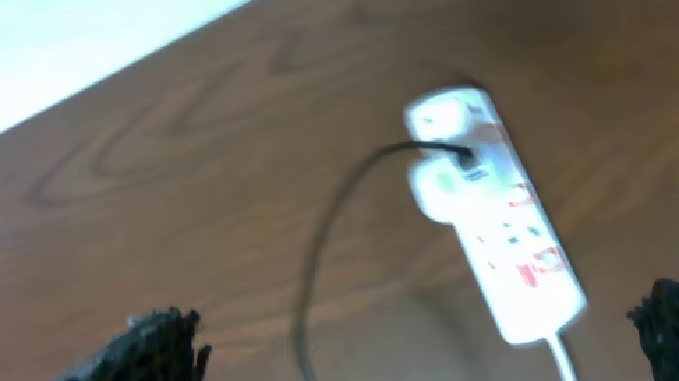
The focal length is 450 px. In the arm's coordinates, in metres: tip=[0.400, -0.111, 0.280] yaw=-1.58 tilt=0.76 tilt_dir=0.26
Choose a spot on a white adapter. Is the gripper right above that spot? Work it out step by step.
White adapter: pixel (474, 194)
Where the gripper would land: (489, 317)
Error right in the picture ≈ -0.003 m
Error up in the picture ≈ 0.086 m
Picture right, in the arm's axes = (cos(yaw), sin(yaw)) = (cos(-1.58), sin(-1.58)) = (-0.009, -1.000)
Picture up, in the arm's axes = (-sin(yaw), cos(yaw)) = (1.000, -0.009)
Move = error right * picture right + error up * picture up = -0.003 * (-0.009, -1.000) + 0.086 * (1.000, -0.009) = (0.086, 0.002) m
Target = tip + move = (0.400, -0.111) + (0.086, 0.002) = (0.486, -0.109) m
Length of the move = sqrt(0.086^2 + 0.002^2) = 0.086 m
Lined up (within 0.02 m)? 0.086 >= 0.02, so no
